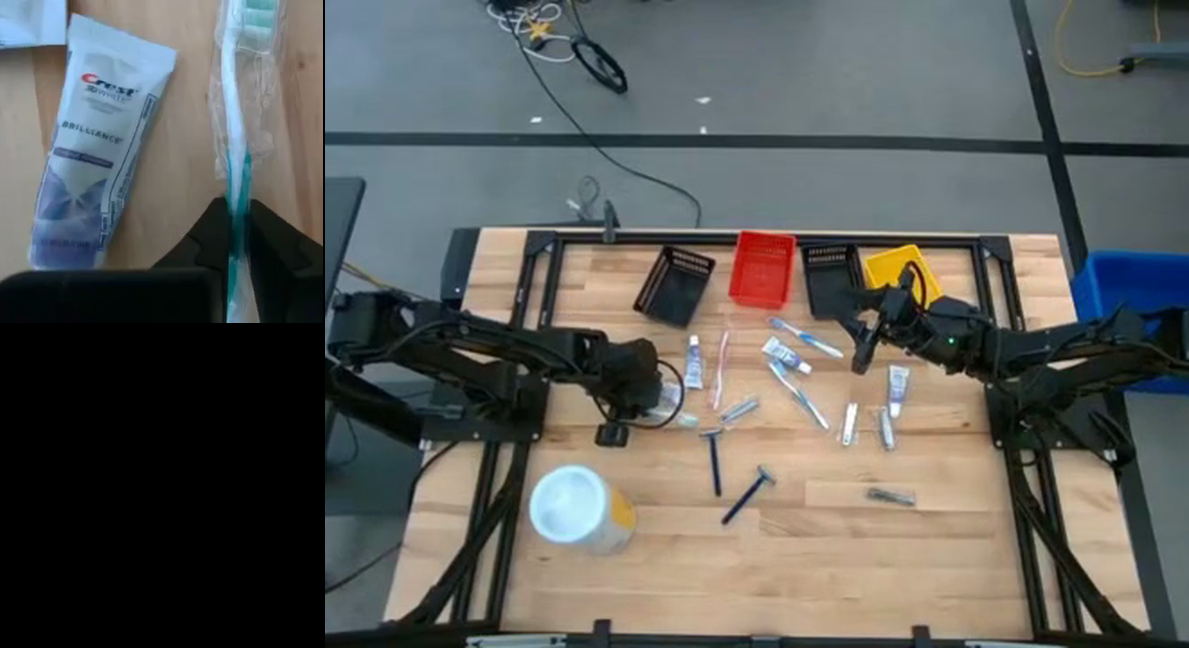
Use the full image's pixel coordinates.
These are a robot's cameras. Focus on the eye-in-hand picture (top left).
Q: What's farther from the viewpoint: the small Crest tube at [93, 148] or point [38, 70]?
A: point [38, 70]
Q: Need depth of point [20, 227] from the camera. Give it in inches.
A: 4.6in
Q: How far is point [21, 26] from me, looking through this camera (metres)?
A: 0.107m
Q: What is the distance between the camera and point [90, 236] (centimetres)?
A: 9.9cm
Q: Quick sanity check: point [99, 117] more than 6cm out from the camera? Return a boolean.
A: true
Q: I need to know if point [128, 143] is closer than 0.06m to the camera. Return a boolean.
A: false
